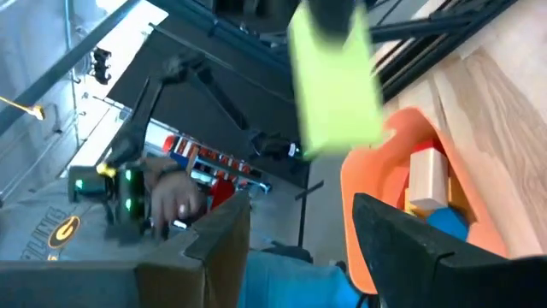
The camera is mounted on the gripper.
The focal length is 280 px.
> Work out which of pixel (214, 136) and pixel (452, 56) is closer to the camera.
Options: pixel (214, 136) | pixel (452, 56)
pixel (452, 56)
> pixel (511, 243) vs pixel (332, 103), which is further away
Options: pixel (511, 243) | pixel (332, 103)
pixel (511, 243)
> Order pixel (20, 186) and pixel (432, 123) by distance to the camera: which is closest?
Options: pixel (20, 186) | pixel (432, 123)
pixel (432, 123)
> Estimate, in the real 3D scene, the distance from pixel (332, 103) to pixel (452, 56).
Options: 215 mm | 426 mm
426 mm
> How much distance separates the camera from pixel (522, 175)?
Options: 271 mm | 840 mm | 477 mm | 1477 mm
271 mm
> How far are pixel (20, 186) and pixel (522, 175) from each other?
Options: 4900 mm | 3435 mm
4900 mm
